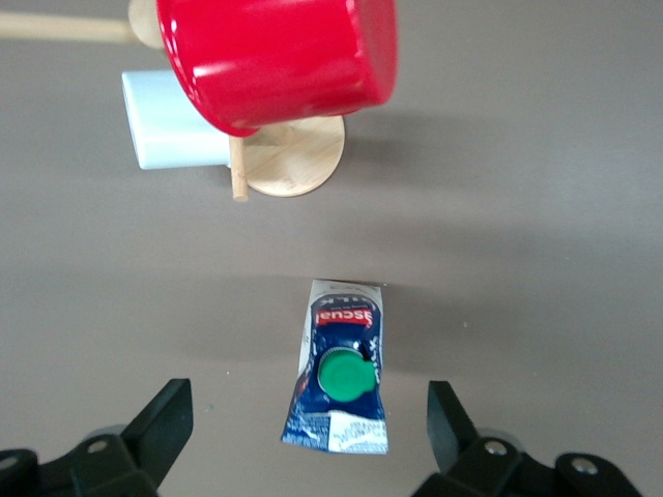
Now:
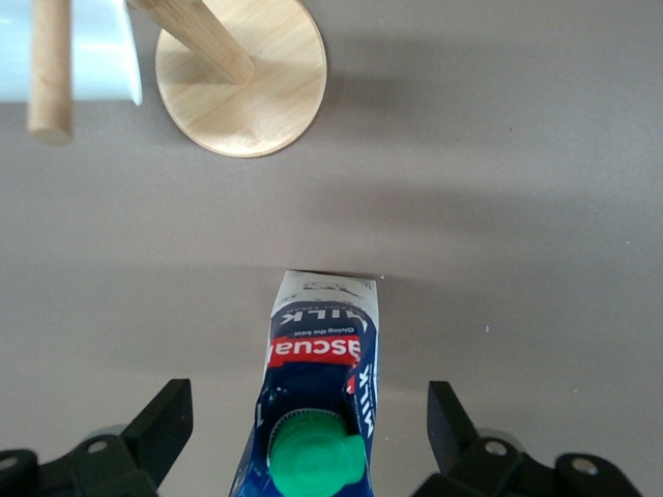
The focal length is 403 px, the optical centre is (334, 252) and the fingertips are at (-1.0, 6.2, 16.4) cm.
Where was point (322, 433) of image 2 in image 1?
[350, 359]
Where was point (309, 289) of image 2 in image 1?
[334, 288]
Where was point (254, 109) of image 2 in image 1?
[292, 162]
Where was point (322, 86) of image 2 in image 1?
[341, 147]
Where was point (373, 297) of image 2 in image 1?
[379, 298]
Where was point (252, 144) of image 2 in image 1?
[290, 187]
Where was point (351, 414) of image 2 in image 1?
[367, 352]
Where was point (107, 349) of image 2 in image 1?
[174, 341]
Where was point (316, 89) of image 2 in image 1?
[337, 149]
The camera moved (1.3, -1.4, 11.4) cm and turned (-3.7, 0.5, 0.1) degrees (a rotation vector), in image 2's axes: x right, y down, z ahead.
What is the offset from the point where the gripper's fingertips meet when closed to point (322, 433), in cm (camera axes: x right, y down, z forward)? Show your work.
Match in image 1: (350, 359)
Lens distortion: small
With the camera's turn undone = (350, 359) rotated by (3.7, -0.5, -0.1) degrees = (346, 332)
Parallax in y = 332 - 433 = -101 px
Pixels from centre = 332 - 252 = 80 px
Depth = (focal length · move down - pixels from centre · move ahead) / parallax = (403 · (-1.4) - 80 · 11.4) / (-101) = (-564.2 - 912) / (-101) = -1476.2 / (-101) = 14.6 cm
Right of the camera = (x - centre x) · depth / focal length = (322 - 334) · 14.6 / 403 = -0.4 cm
Down from the camera = (y - centre y) · depth / focal length = (433 - 252) · 14.6 / 403 = 6.6 cm
From the fingertips = (right, down, depth) - fingertips = (-0.4, 6.6, 14.6) - (-1.0, 6.2, 16.4) = (0.6, 0.4, -1.8) cm
Between the fingers? yes
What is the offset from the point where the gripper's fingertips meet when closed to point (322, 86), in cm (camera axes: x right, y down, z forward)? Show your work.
Match in image 1: (341, 147)
Lens distortion: small
With the camera's turn undone = (341, 147) rotated by (3.7, -0.5, -0.1) degrees = (337, 119)
Parallax in y = 119 - 86 = 33 px
Pixels from centre = 119 - 252 = -133 px
Depth = (focal length · move down - pixels from centre · move ahead) / parallax = (403 · (-1.4) - (-133) · 11.4) / 33 = (-564.2 - (-1516.2)) / 33 = 952 / 33 = 28.8 cm
Right of the camera ≈ -0.9 cm
Down from the camera ≈ -12.0 cm
From the fingertips = (right, down, depth) - fingertips = (-0.9, -12.0, 28.8) - (-1.0, 6.2, 16.4) = (0.1, -18.2, 12.4) cm
Between the fingers? no
